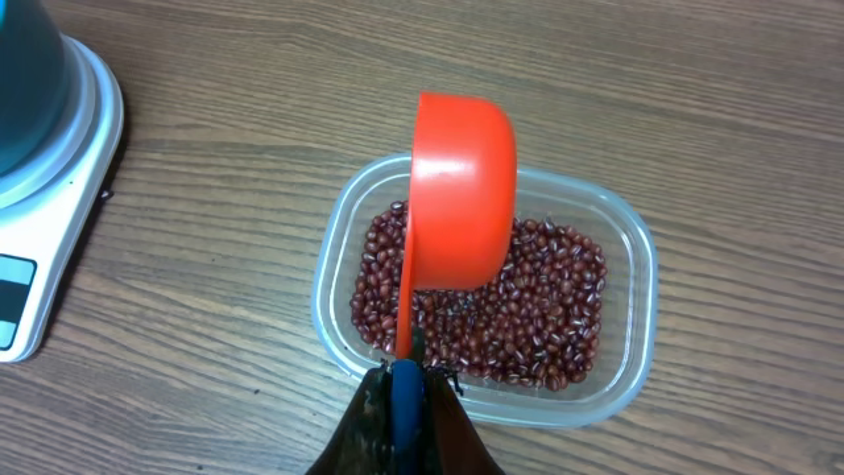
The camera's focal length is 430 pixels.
jaw tip to the scale near (50, 185) distance (mm)	305
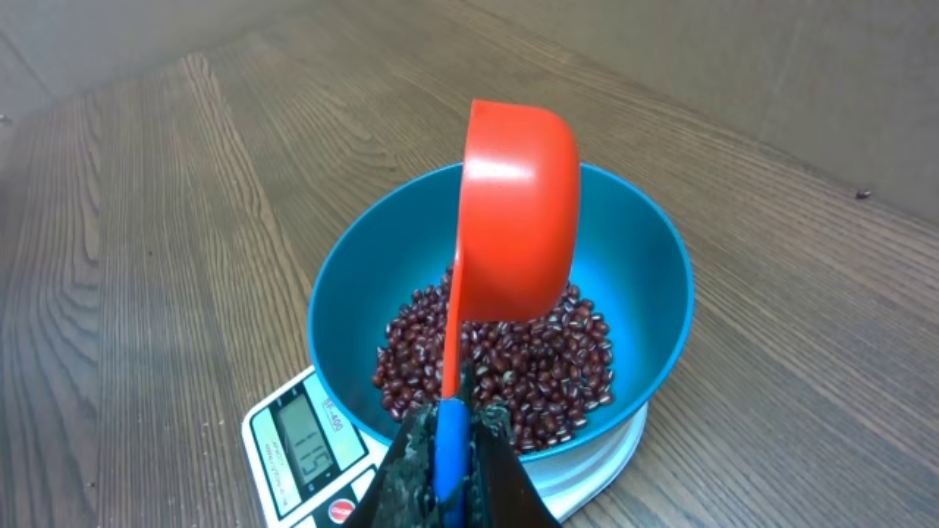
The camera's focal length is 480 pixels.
jaw tip to the display near (304, 442) distance (mm)	207
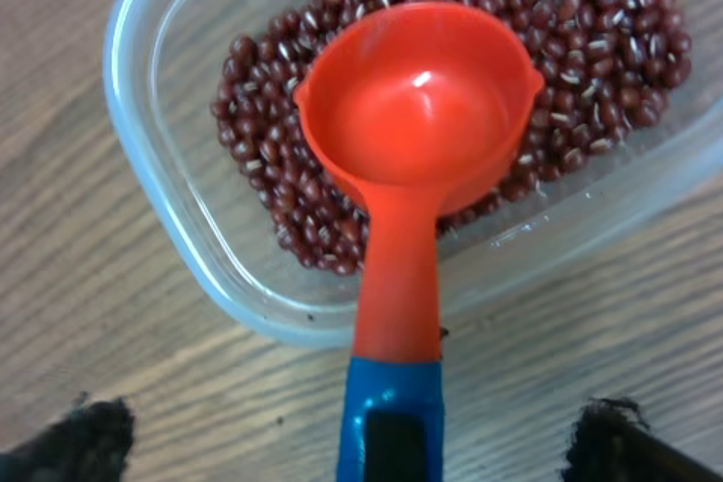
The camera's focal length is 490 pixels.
jaw tip to the scoop near (418, 88) distance (mm)	111
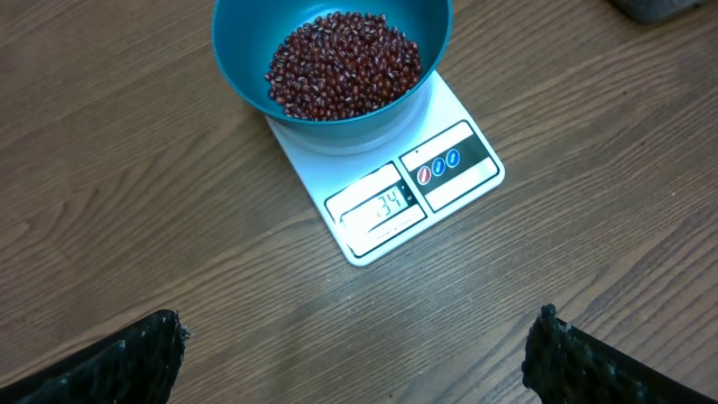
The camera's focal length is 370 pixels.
jaw tip to the blue bowl near (252, 24) distance (mm)	279
